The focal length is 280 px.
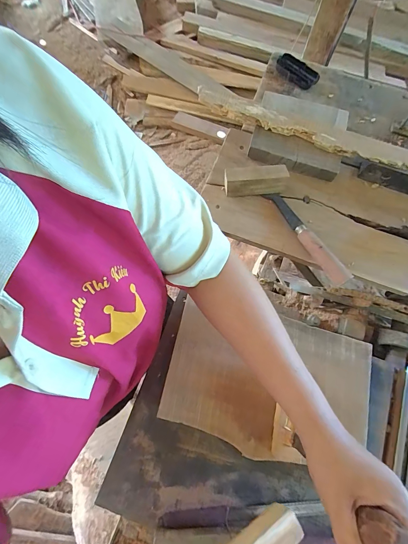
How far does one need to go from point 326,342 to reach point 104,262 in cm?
46.5

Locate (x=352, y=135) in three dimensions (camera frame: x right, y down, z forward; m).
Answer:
(0.309, -0.285, 0.583)

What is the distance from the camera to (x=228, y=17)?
207.3 centimetres

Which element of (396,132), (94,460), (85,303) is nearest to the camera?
(85,303)

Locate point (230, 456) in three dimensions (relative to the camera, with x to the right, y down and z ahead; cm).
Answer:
(4.6, 32.2, 49.0)

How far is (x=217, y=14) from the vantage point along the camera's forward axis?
2129 millimetres

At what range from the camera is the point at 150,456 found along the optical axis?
19.21 inches

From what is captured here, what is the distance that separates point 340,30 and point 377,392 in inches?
66.40

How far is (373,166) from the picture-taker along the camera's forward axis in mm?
584

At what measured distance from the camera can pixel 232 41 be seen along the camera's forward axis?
1.910 meters

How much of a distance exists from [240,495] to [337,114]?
0.781 meters

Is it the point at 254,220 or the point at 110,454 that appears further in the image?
the point at 110,454

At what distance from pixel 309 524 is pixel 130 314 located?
0.497 m

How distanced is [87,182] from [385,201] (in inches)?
24.97

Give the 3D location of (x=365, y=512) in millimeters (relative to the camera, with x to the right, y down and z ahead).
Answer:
(126, 188, 219)

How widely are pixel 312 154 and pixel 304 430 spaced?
53.8 centimetres

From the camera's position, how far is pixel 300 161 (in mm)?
601

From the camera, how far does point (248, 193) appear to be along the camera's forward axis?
1.926 feet

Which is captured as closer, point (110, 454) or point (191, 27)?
point (110, 454)

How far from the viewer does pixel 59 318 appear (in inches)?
7.99

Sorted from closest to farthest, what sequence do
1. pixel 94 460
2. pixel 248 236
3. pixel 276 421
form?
pixel 276 421, pixel 248 236, pixel 94 460

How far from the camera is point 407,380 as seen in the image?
1.774ft
